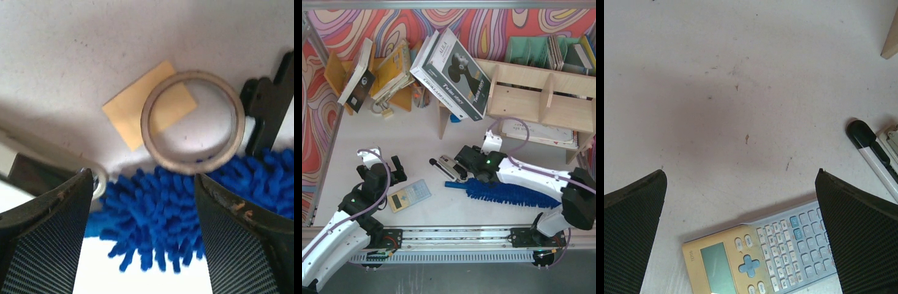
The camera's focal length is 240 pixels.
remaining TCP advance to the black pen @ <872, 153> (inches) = 3.7
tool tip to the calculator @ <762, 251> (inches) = 5.0
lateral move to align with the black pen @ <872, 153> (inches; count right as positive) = +6.2
